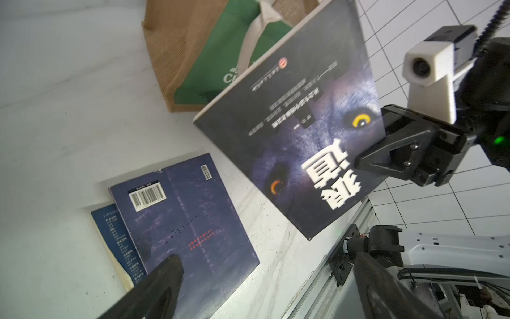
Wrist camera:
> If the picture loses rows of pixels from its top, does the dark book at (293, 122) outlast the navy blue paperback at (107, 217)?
No
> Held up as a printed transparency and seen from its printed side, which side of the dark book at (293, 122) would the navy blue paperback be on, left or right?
Left
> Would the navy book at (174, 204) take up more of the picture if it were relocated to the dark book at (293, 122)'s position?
Yes
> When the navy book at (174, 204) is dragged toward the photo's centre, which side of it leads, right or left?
Right
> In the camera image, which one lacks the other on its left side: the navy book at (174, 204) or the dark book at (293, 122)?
The navy book
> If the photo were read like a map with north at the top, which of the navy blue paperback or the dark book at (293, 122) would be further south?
The navy blue paperback
